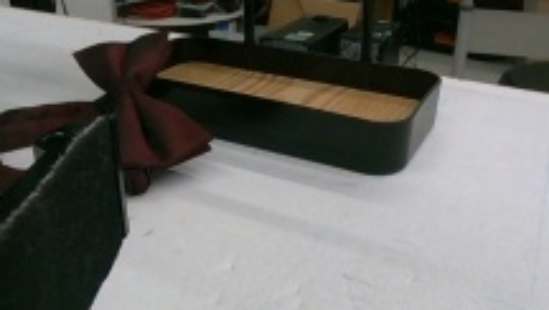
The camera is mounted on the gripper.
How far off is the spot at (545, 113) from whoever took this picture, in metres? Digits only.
0.362

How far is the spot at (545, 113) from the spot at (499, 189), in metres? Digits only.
0.124

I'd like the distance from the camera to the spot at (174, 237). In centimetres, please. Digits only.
23.3

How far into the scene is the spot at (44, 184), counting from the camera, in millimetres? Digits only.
72

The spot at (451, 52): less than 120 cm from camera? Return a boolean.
false

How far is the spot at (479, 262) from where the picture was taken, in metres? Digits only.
0.218

